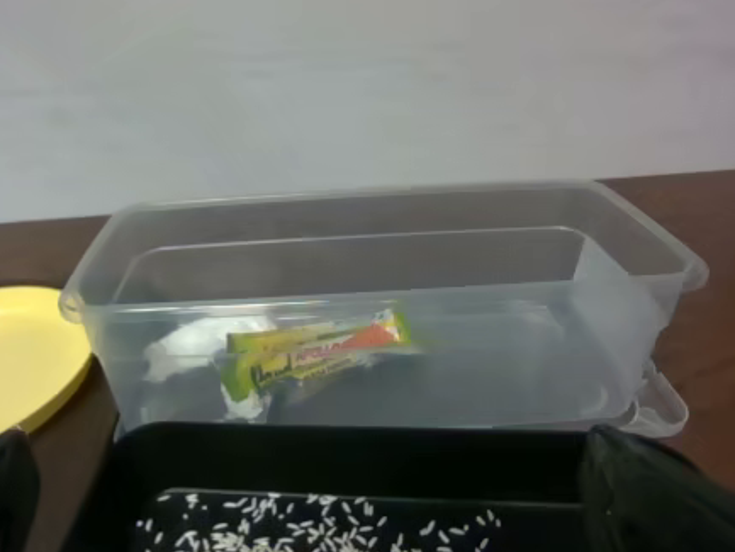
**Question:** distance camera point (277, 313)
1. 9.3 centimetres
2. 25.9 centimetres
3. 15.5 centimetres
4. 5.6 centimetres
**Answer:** 2

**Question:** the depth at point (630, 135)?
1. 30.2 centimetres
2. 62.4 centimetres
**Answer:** 2

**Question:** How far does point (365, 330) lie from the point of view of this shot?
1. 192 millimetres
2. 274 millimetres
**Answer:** 2

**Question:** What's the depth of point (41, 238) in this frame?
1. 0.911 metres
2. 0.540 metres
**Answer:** 2

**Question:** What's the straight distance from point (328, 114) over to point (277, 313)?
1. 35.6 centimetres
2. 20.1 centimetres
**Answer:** 1

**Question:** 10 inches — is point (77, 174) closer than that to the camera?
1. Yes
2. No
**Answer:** 2

